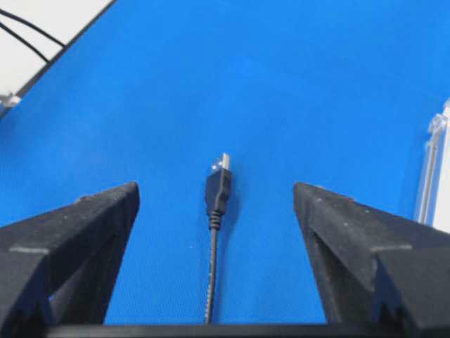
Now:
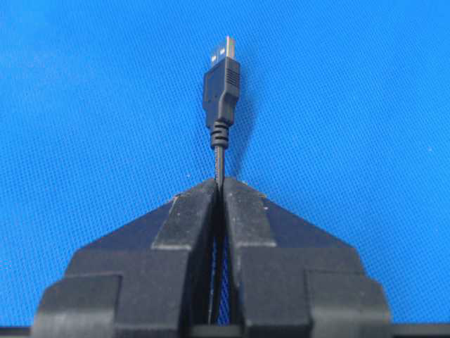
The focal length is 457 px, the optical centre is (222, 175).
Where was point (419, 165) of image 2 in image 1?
hidden
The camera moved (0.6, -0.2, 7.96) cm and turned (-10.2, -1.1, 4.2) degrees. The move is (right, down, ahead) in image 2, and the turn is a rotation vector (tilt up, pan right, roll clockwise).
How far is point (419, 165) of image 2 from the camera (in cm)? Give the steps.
Match in image 1: hidden, so can't triangulate
Depth ~ 18.3 cm
